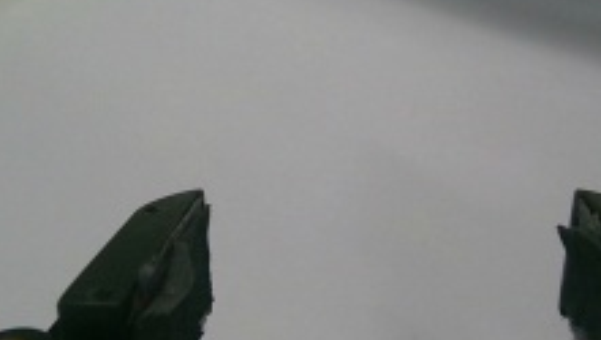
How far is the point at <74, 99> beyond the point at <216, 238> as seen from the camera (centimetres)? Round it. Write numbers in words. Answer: eight centimetres
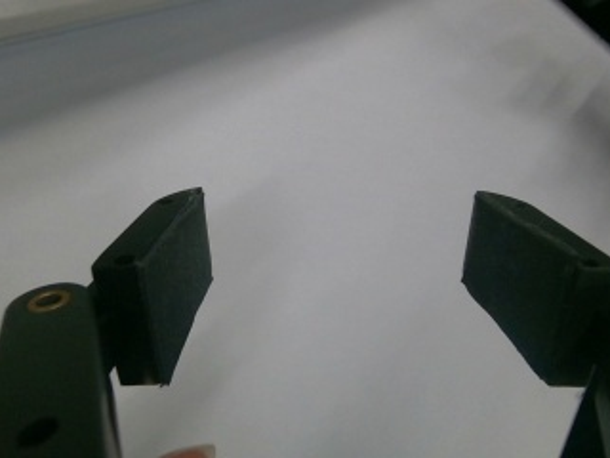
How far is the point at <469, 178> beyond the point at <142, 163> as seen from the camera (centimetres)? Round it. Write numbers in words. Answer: eight centimetres
